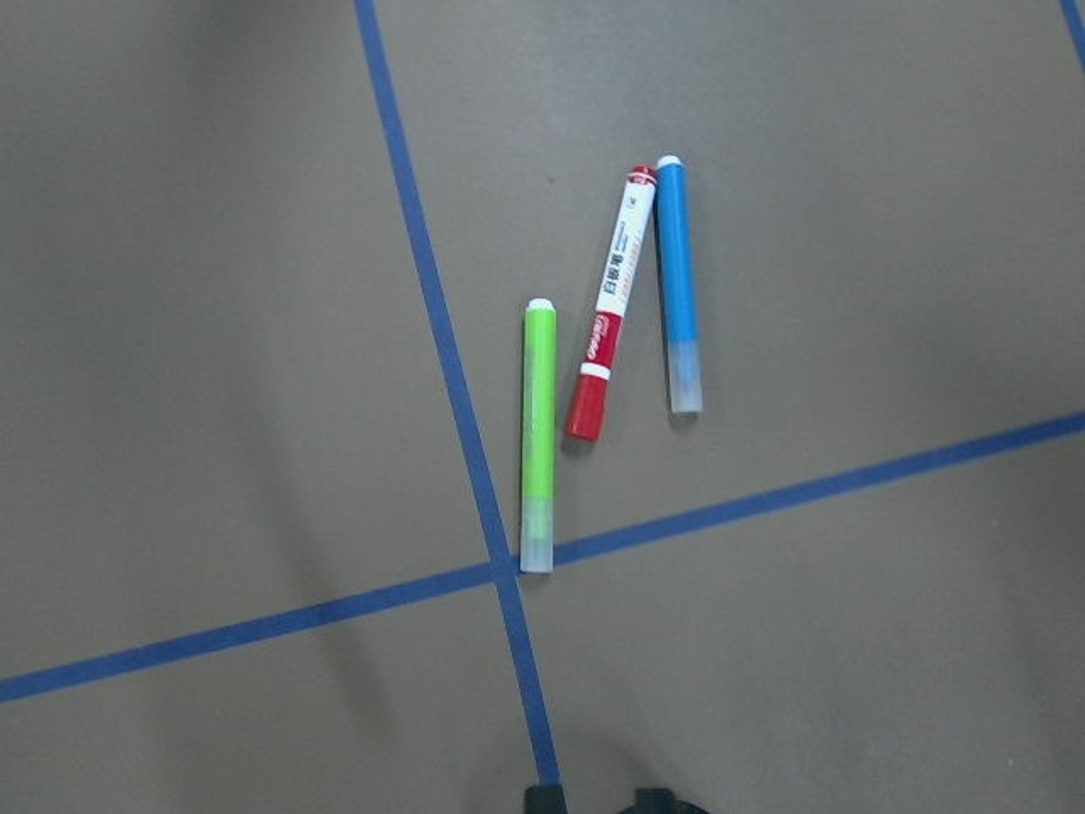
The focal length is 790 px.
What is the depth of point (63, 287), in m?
0.384
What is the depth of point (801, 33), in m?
0.439
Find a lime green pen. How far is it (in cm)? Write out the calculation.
Location: (539, 317)
Edge pixels: (536, 572), (540, 299)
Apparent size = sqrt((540 - 536)^2 + (572 - 299)^2) = 273 px
Real size ≈ 13.4 cm
Depth = focal length * real size / apparent size = 790 * 13.4 / 273 = 38.8 cm
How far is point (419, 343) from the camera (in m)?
0.396
